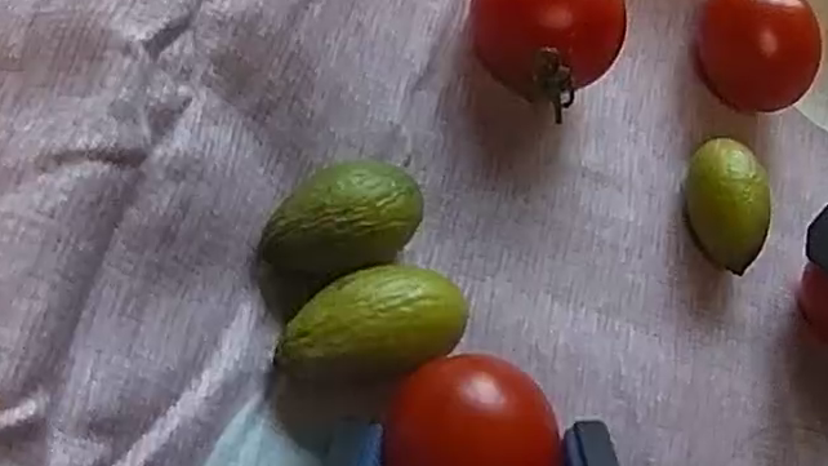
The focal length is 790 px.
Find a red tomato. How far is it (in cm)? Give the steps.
Position in the image: (470, 435)
Opposite edges: (383, 449), (560, 449)
Apparent size = 560 − 383 = 177 px
Actual size ≈ 2.6 cm
Depth = focal length × actual size / apparent size = 790 × 2.6 / 177 = 11.6 cm
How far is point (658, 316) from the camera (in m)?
0.156
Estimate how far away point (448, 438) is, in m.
0.108
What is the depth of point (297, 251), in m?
0.120
